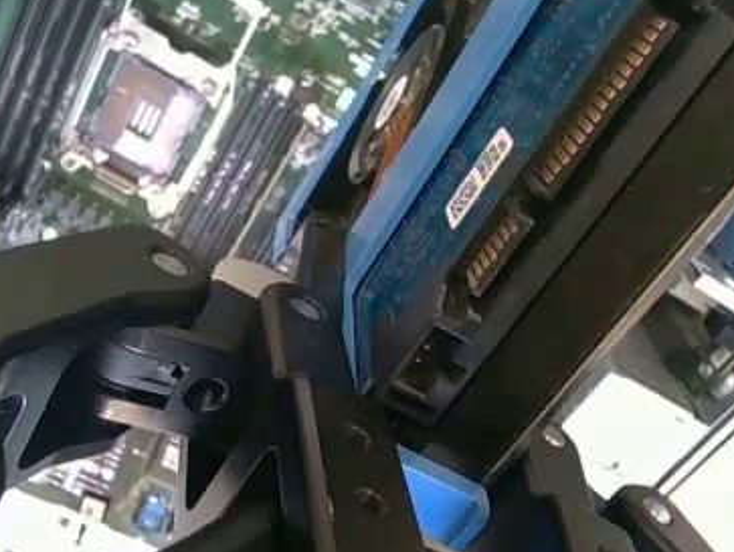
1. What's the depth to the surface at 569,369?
The depth of the surface at 569,369 is 10.9 cm.
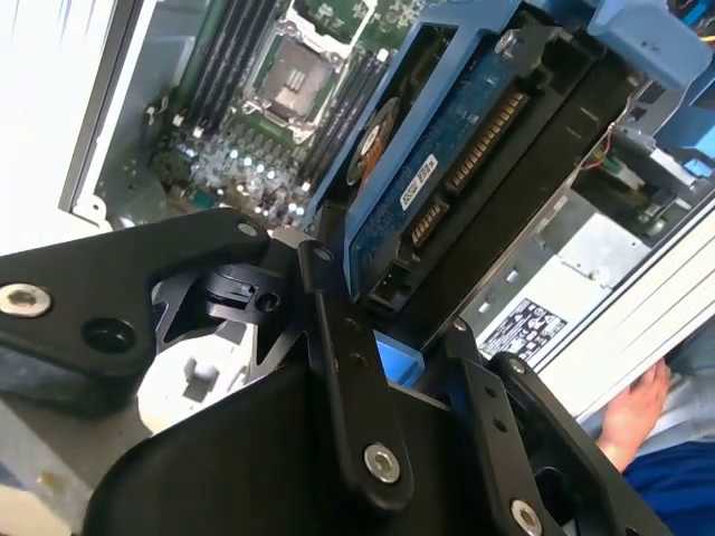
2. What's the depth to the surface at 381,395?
The depth of the surface at 381,395 is 7.9 cm.
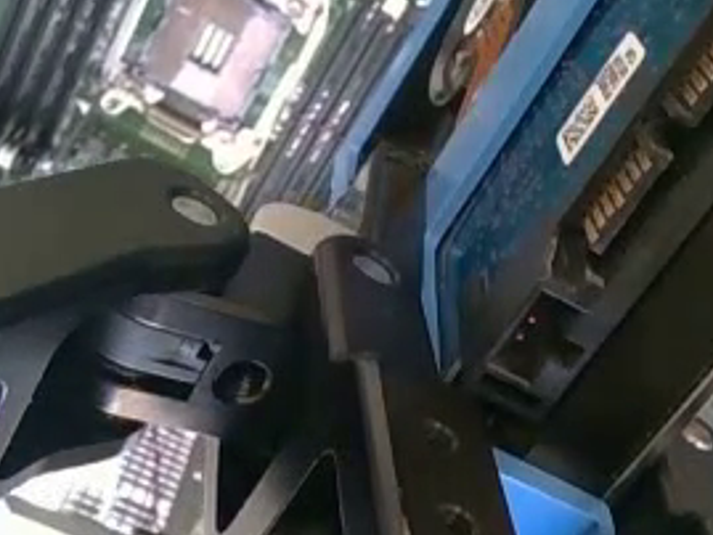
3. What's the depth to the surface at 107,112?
The depth of the surface at 107,112 is 50.0 cm.
